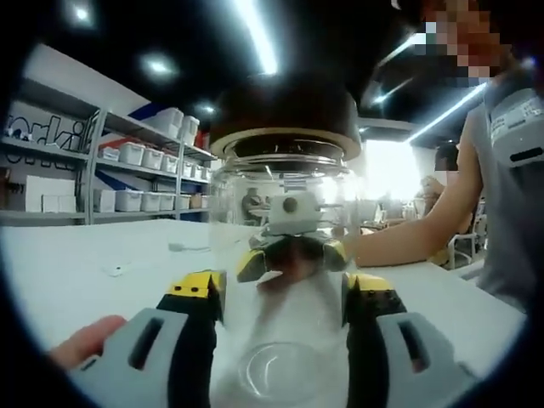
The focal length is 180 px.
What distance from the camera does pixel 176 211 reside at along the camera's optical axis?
7.620 ft

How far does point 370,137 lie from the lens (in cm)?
422.1

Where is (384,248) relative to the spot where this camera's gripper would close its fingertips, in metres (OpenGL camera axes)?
(0.209, -0.043, -0.170)

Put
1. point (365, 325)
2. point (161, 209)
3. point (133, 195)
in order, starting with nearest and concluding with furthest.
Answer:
point (365, 325)
point (133, 195)
point (161, 209)

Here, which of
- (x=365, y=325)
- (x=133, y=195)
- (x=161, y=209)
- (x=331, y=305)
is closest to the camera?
(x=365, y=325)

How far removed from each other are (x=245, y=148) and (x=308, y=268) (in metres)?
0.062

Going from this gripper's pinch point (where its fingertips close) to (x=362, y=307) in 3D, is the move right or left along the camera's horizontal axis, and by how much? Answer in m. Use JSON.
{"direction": "right", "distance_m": 0.043}

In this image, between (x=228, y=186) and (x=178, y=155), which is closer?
(x=228, y=186)

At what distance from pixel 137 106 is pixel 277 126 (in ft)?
11.310

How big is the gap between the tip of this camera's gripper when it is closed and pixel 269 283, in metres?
0.049

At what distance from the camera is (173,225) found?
2.645 feet

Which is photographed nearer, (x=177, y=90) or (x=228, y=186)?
(x=228, y=186)

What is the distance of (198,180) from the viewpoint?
3.028m

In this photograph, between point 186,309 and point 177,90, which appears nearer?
point 186,309

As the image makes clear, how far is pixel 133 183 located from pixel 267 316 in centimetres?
305.8

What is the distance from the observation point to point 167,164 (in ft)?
7.203

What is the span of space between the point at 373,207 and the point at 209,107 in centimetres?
380.6

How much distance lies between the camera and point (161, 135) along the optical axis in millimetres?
2118

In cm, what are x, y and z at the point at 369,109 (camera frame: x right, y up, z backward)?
(209.6, 208.0, -334.9)

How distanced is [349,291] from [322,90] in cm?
10.4

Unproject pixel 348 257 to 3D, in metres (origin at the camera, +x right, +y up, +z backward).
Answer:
(0.037, -0.029, -0.084)

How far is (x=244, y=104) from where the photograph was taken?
71 millimetres

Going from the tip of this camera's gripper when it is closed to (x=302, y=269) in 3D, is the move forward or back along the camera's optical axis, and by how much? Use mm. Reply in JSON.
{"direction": "back", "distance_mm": 47}

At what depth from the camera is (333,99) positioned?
0.071 meters

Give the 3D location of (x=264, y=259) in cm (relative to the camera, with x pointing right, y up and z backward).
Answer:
(-0.6, -2.7, -7.7)

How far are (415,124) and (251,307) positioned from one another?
5209 millimetres

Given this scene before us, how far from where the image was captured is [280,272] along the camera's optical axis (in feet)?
0.252
